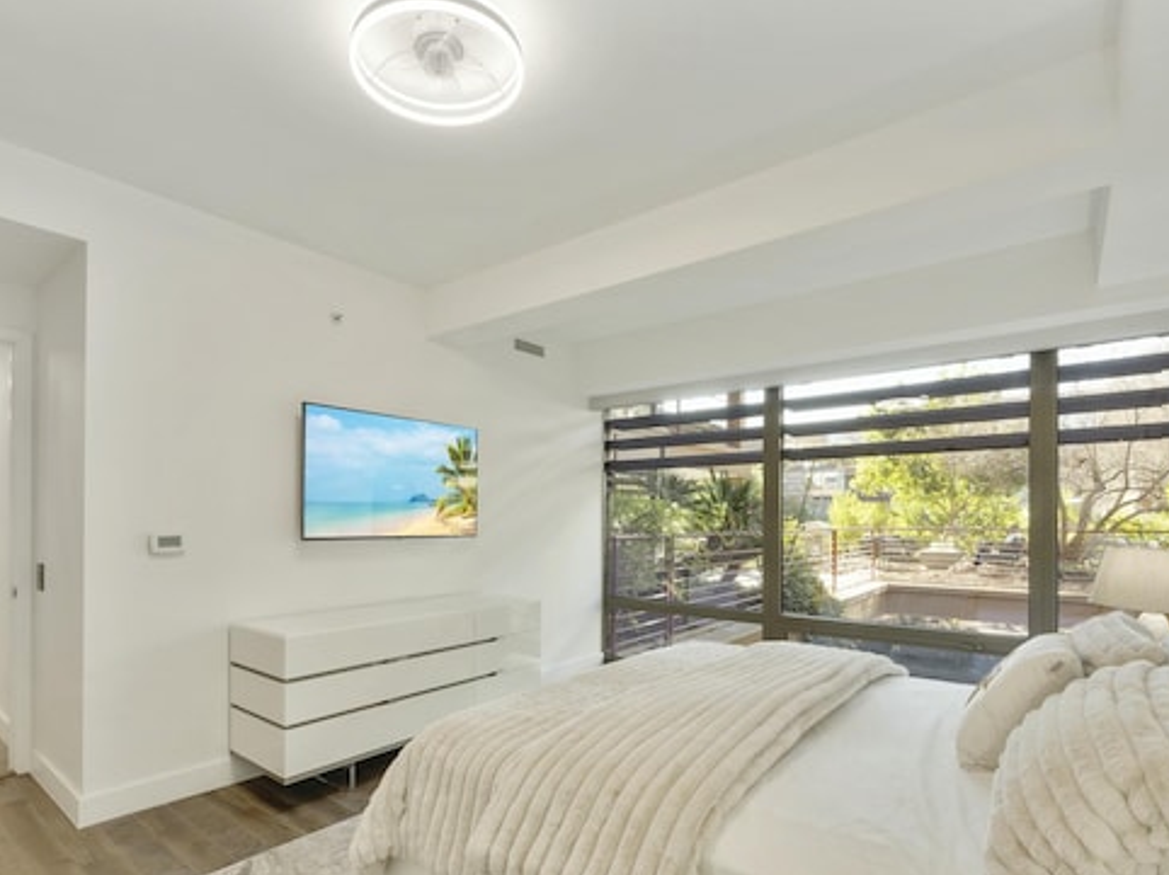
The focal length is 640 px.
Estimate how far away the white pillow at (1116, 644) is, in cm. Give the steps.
Opposite edges: (1073, 648), (1162, 641)
Physical size ≈ 25.0 cm
Apparent size = √((1162 - 1073)² + (648 - 641)²) = 89 px
Distance from the camera = focal length · physical size / apparent size = 640 · 25.0 / 89 = 179.8 cm
